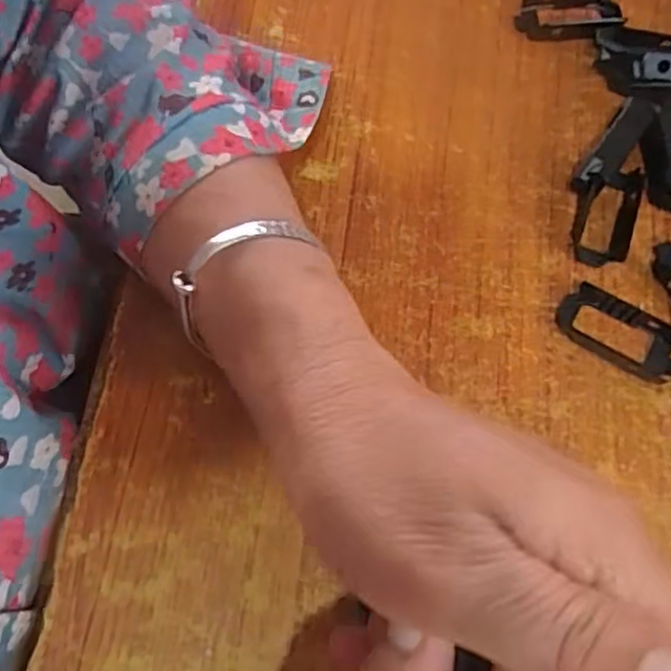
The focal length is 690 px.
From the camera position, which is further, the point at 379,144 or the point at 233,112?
the point at 379,144

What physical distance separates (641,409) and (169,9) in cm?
23.4

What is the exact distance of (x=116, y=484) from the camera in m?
0.26

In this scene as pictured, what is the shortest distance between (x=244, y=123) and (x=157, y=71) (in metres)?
0.03

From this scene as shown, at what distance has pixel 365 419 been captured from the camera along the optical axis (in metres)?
0.17

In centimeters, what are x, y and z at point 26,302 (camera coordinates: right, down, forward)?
(-11.6, -1.4, 26.5)

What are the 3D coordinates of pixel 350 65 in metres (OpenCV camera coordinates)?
(0.007, -0.127, 0.312)

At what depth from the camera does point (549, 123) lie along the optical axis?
12.06 inches

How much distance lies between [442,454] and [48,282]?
0.594 ft

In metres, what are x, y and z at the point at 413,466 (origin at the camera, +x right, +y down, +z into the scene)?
(0.018, 0.029, 0.162)

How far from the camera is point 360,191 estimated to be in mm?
295

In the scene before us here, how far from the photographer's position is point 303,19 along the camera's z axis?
0.32 metres

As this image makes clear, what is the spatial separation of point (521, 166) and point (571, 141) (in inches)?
1.07

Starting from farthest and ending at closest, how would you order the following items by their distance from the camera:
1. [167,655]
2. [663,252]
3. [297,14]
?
1. [297,14]
2. [663,252]
3. [167,655]

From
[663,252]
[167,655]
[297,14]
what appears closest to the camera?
[167,655]

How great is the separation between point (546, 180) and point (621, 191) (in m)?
0.03

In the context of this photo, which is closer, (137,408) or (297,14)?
(137,408)

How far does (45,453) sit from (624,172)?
258 mm

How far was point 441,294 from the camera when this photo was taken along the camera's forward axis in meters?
0.28

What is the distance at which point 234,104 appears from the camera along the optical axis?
0.23m

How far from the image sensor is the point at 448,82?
31.2 centimetres

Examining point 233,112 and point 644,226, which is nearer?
point 233,112

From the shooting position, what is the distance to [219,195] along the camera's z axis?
0.21m
